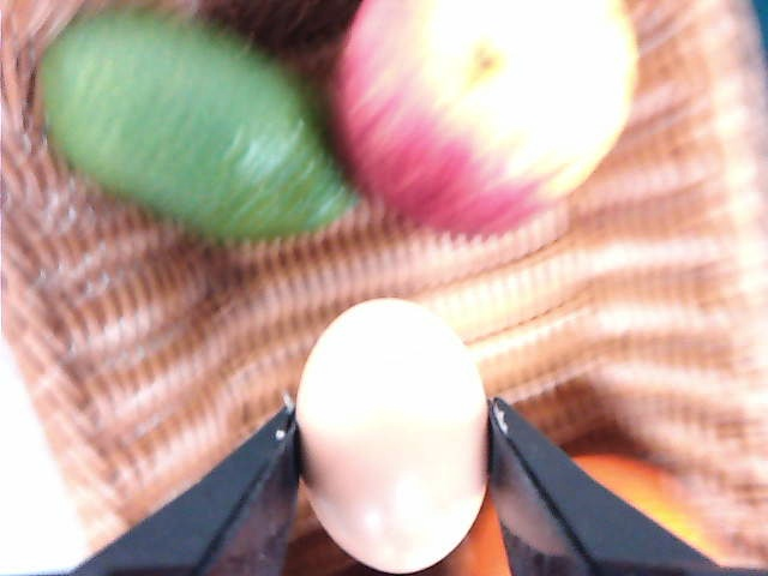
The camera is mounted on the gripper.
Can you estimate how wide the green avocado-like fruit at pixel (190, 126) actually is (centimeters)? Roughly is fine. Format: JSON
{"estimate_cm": 5}
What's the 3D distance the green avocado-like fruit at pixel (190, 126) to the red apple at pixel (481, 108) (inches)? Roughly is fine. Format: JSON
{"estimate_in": 3}
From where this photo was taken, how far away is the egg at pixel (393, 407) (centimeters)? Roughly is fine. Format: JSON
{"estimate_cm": 11}
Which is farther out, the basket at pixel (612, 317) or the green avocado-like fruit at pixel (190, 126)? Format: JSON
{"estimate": "basket"}
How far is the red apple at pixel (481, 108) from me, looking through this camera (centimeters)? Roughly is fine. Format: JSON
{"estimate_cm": 12}
